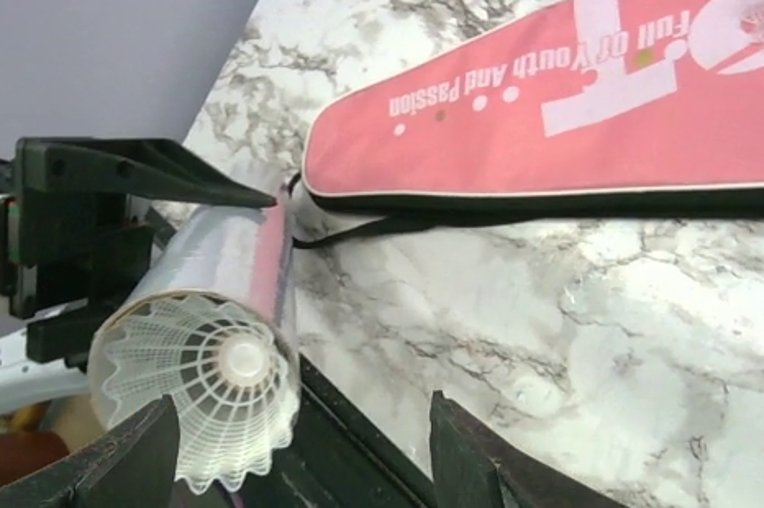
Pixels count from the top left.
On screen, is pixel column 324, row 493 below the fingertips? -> yes
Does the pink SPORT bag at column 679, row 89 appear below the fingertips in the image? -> no
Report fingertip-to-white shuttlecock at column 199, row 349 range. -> 7.1 centimeters
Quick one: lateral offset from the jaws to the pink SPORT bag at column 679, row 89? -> 21.8 centimeters to the right
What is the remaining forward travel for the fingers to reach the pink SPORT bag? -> 27.4 centimeters
